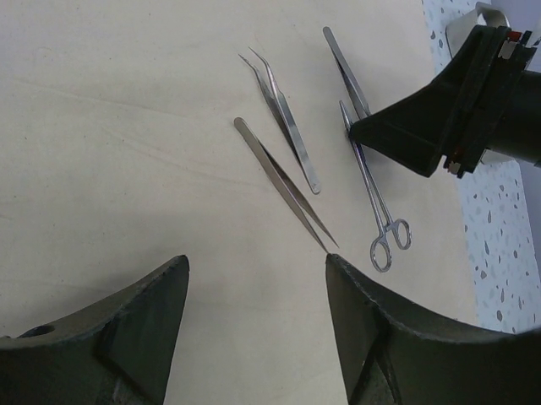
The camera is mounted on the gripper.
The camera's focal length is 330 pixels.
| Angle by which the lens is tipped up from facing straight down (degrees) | 39° |
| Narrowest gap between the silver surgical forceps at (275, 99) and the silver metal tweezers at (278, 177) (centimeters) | 1.4 cm |
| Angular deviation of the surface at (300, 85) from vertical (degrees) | 90° |
